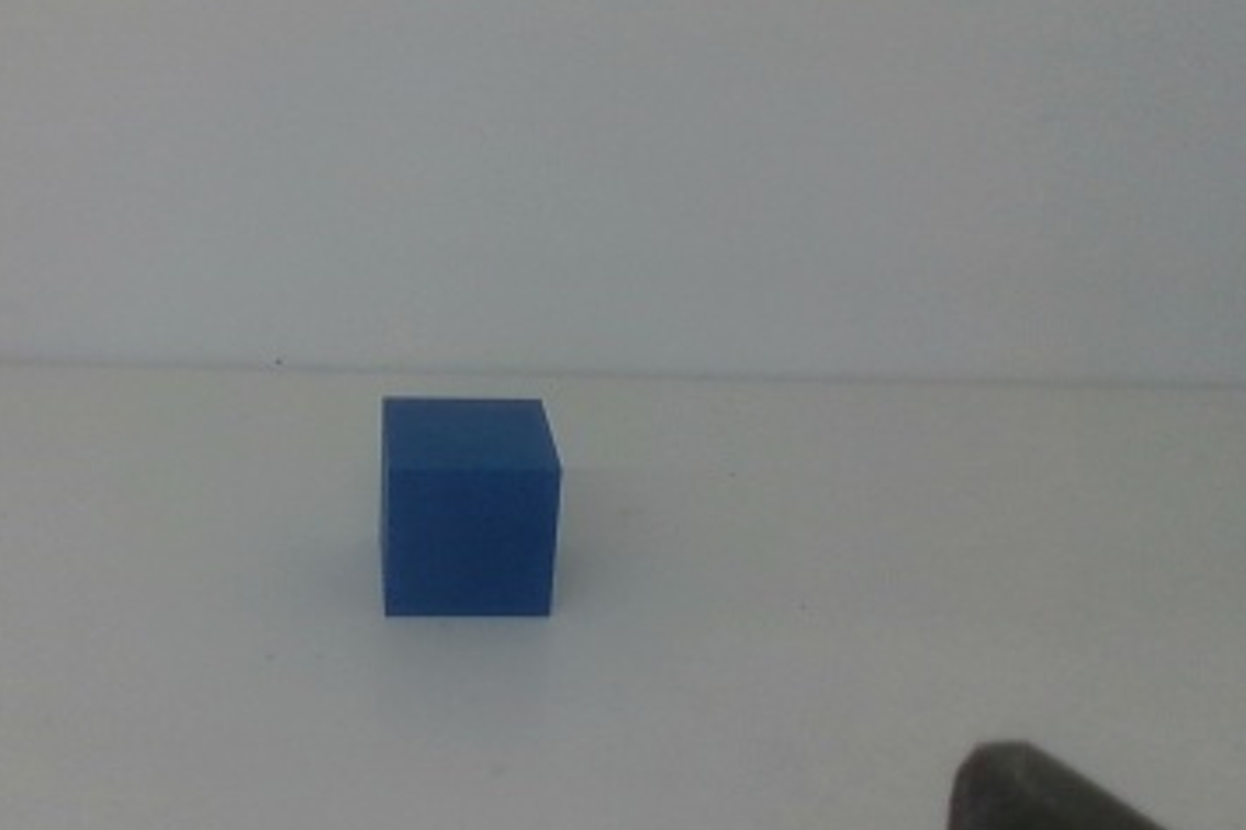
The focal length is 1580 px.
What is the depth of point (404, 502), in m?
0.47
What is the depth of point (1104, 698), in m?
0.46
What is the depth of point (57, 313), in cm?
63.9
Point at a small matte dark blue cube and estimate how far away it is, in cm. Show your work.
Pixel: (470, 457)
Endpoints: (472, 400), (472, 614)
Size in the image = 614 − 400 = 214 px
Actual size ≈ 7.0 cm
Depth = focal length × actual size / size in the image = 1580 × 7.0 / 214 = 51.7 cm
